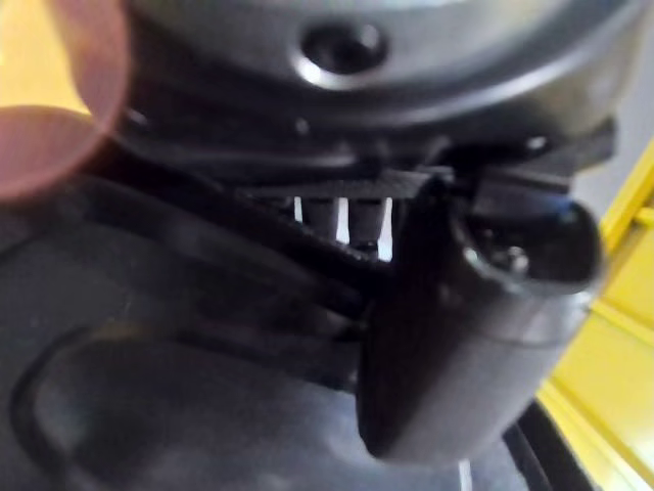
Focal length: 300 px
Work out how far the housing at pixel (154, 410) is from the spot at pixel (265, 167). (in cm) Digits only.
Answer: 8.5
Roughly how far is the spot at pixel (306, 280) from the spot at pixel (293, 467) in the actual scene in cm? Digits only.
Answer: 7.4
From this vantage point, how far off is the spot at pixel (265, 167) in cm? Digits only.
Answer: 6.4
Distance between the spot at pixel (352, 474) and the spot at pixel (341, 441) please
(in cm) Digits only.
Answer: 1.9
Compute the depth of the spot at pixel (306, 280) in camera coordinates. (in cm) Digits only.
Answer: 8.3
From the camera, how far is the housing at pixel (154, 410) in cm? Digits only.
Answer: 9.5
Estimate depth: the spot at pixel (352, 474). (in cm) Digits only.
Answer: 11.3
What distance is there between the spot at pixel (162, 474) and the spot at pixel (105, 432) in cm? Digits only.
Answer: 2.2
